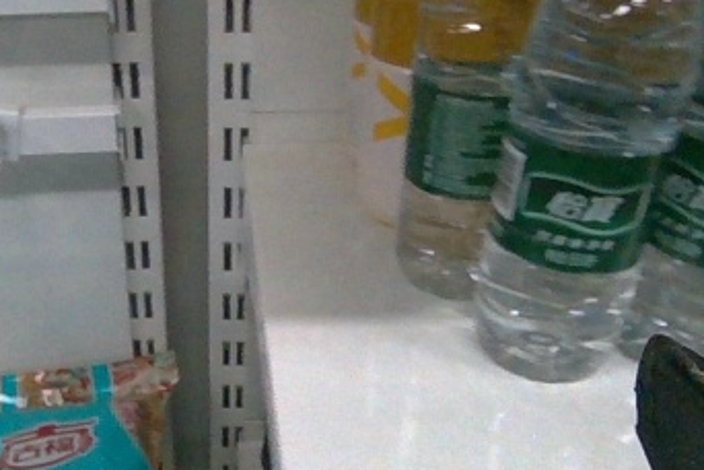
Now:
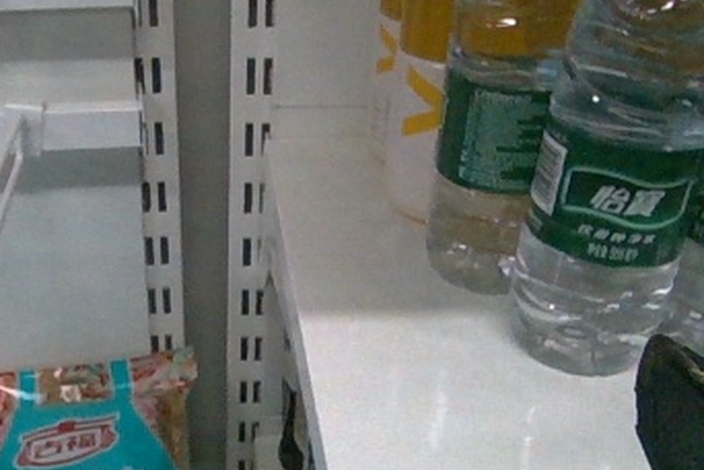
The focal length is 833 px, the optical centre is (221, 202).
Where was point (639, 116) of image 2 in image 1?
[595, 122]
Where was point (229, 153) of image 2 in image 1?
[208, 158]
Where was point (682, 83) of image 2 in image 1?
[638, 89]
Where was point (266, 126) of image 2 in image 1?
[244, 131]
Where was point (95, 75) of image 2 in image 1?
[72, 79]
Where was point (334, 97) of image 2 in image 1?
[312, 102]
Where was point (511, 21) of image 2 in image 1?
[474, 26]
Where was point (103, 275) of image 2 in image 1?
[84, 279]
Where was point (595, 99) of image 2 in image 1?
[551, 106]
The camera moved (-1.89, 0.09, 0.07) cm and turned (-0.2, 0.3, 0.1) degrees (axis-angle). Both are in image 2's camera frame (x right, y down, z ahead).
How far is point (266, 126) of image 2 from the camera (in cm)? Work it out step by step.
Same point in image 1: (244, 131)
Lens distortion: small
Corrected for the turn = (244, 131) rotated by (0.2, -0.3, -0.1) degrees = (240, 128)
Parallax in x = 240 − 266 = -26 px
Pixels from centre = 240 − 221 = 19 px
Depth = (focal length × move right − pixels from centre × move ahead) / parallax = (833 × (-1.89) − 19 × 0.07) / (-26) = (-1574.37 − 1.33) / (-26) = -1575.7 / (-26) = 60.6 cm
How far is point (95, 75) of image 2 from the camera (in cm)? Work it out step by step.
Same point in image 1: (72, 79)
Lens distortion: small
Corrected for the turn = (72, 79) rotated by (0.2, -0.3, -0.1) degrees = (67, 76)
Parallax in x = 67 − 95 = -28 px
Pixels from centre = 67 − 221 = -154 px
Depth = (focal length × move right − pixels from centre × move ahead) / parallax = (833 × (-1.89) − (-154) × 0.07) / (-28) = (-1574.37 − (-10.78)) / (-28) = -1563.59 / (-28) = 55.8 cm
